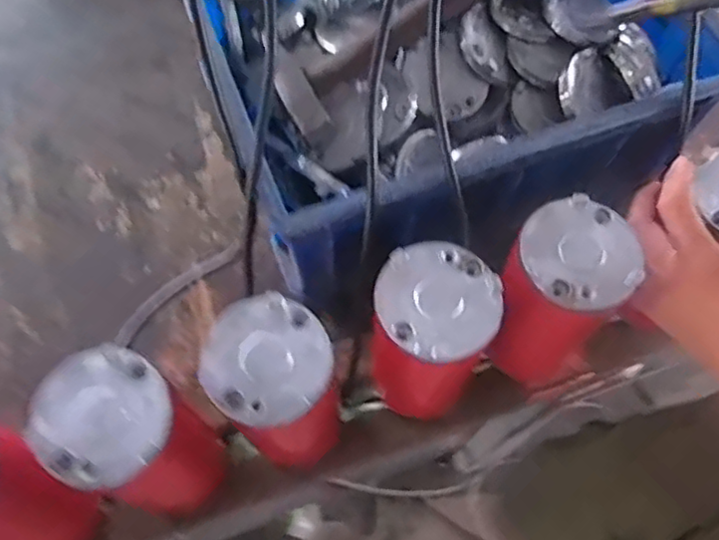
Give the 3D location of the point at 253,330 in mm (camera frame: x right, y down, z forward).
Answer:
(-64, 36, 379)

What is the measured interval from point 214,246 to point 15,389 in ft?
0.680

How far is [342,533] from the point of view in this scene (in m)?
1.209

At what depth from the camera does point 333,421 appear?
50.8 centimetres

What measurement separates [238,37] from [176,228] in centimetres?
18.3

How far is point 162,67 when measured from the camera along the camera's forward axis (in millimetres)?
676

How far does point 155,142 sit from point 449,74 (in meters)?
0.300

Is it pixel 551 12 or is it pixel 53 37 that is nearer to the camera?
pixel 551 12

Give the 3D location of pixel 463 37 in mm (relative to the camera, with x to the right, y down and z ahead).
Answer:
(90, -200, 544)

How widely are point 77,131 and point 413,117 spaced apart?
35.4 centimetres

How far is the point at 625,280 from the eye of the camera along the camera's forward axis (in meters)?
0.388

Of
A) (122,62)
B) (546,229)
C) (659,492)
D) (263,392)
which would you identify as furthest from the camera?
(122,62)

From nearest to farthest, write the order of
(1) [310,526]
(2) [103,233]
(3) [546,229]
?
(3) [546,229], (2) [103,233], (1) [310,526]

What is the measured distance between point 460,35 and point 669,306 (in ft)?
0.926

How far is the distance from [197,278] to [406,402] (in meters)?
0.213

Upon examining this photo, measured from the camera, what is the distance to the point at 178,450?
0.449 meters

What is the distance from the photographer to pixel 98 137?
0.644 m

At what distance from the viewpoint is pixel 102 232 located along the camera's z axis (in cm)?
59.6

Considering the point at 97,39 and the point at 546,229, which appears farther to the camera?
the point at 97,39

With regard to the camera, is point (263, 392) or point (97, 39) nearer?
point (263, 392)

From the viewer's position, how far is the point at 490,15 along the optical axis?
545 mm

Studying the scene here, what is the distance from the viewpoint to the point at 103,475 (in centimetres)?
34.6

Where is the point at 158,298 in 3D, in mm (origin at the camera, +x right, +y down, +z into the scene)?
(-176, 25, 554)
